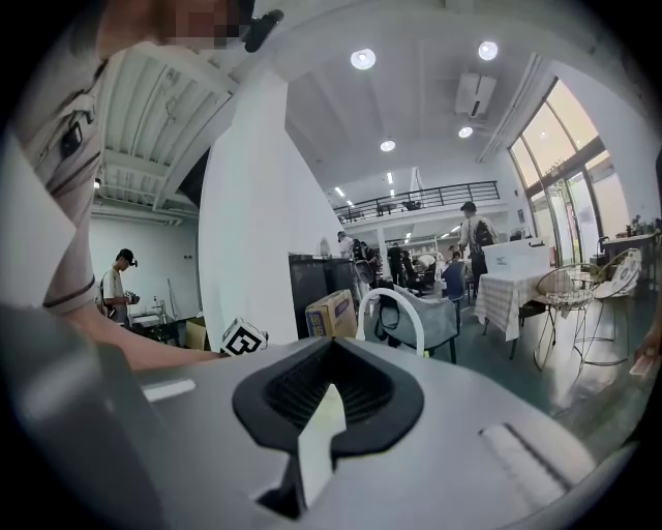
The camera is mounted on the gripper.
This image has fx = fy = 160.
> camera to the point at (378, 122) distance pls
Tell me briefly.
3.94 m.
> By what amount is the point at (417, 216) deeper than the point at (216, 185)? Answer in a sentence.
The point at (417, 216) is 4.11 m farther back.
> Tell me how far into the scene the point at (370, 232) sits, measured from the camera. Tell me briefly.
5.96 m or so.
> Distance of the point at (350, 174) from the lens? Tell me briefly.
Looks like 6.13 m.
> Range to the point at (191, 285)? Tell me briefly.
Close to 2.91 m.
